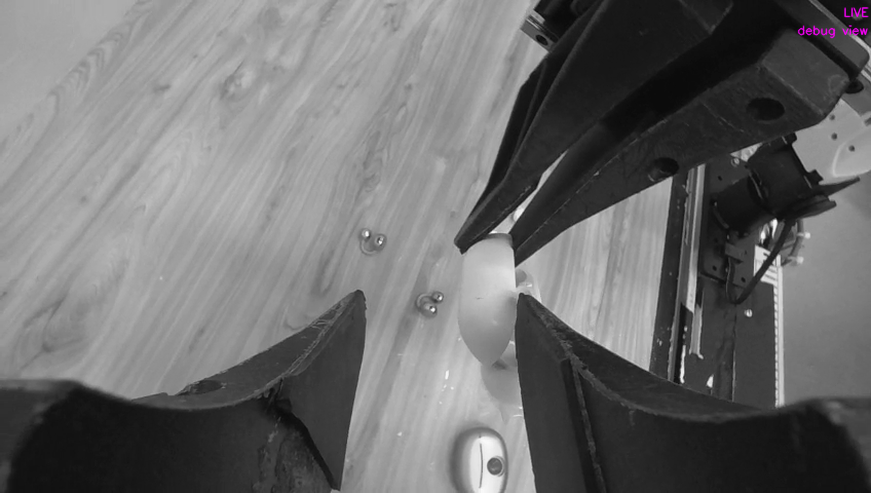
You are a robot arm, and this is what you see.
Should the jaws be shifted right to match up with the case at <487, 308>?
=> yep
